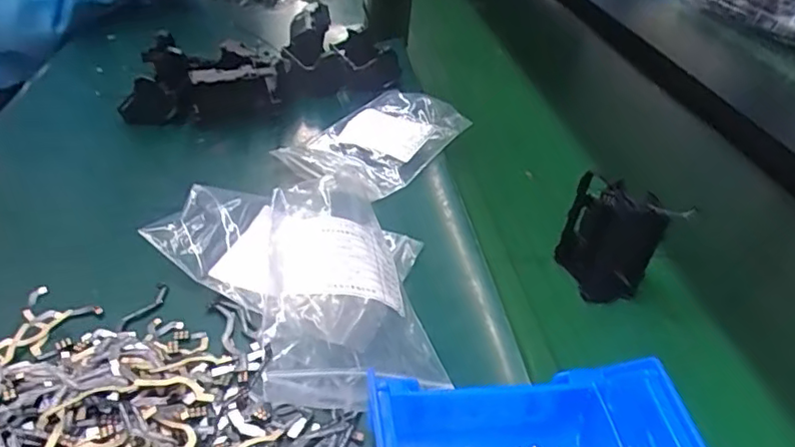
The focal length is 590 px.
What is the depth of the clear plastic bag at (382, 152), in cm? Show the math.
Edge pixels: (271, 152), (471, 123)
True size ≈ 16.5 cm
Size in the image = √((471 - 271)² + (152 - 123)²) = 202 px
Distance = focal length · true size / size in the image = 590 · 16.5 / 202 = 48.2 cm
